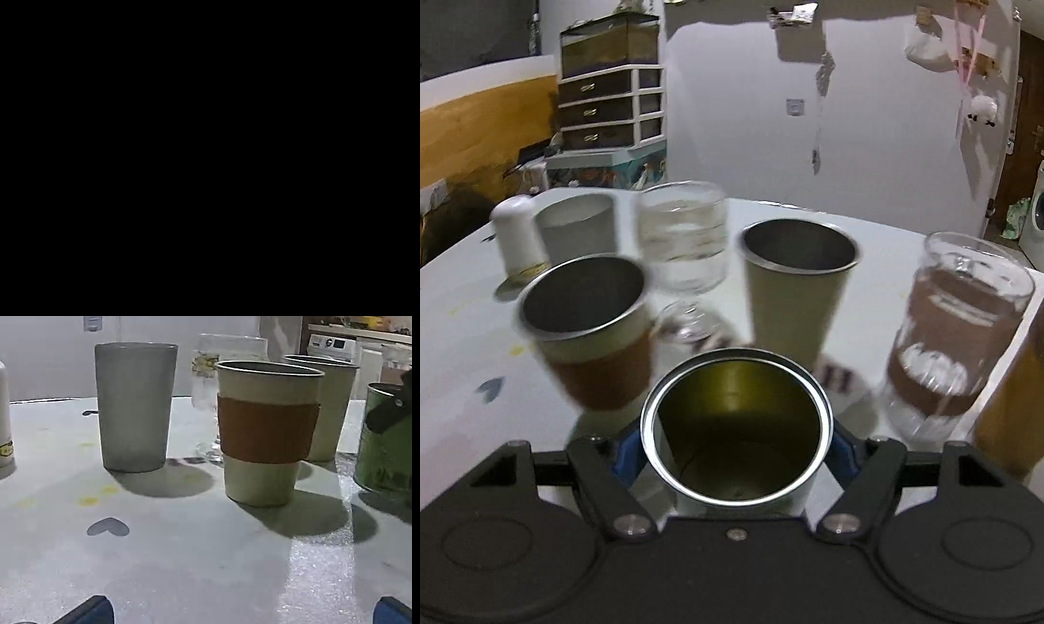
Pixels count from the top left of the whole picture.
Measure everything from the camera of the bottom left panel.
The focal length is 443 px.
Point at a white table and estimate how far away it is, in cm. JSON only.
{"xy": [7, 571], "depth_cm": 22.7}
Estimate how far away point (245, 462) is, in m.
0.324
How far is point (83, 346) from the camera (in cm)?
119.6
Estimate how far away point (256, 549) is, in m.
0.281
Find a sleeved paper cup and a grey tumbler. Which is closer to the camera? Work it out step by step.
Sleeved paper cup: at (266, 436), depth ≈ 31.1 cm
Grey tumbler: at (135, 405), depth ≈ 36.3 cm
Compare the depths: 31.1 < 36.3
Answer: sleeved paper cup
